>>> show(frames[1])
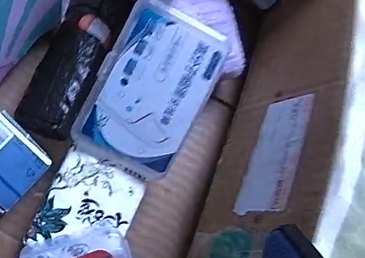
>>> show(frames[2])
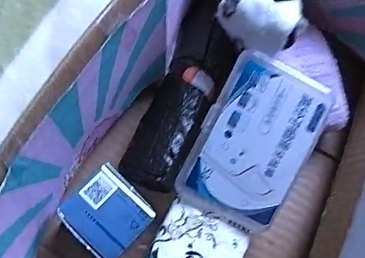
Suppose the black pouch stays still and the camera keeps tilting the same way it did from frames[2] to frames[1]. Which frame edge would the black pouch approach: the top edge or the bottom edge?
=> the top edge
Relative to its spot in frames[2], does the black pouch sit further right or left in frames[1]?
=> left
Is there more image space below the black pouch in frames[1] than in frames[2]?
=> yes
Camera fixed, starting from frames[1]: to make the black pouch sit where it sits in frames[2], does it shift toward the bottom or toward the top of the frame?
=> toward the bottom
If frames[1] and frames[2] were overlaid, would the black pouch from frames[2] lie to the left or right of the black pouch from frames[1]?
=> right
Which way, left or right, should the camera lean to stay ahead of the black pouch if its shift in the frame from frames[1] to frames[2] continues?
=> right
